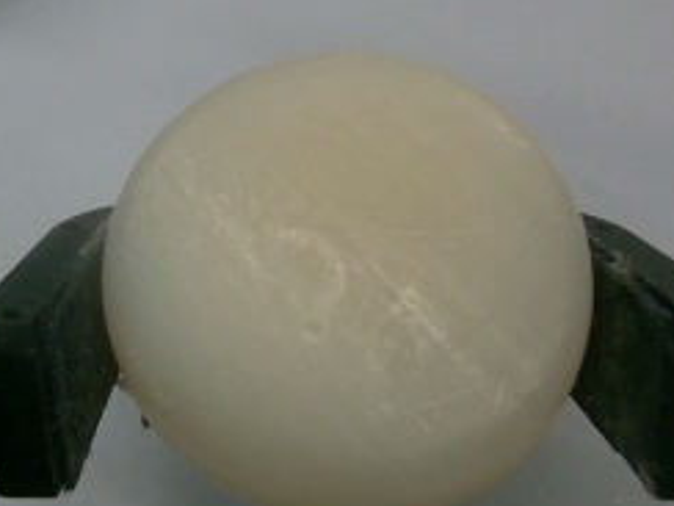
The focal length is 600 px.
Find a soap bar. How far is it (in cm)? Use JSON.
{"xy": [346, 253], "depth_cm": 7.1}
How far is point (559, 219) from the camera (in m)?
0.077
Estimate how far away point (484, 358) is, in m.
0.068
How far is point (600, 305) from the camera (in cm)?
8.1
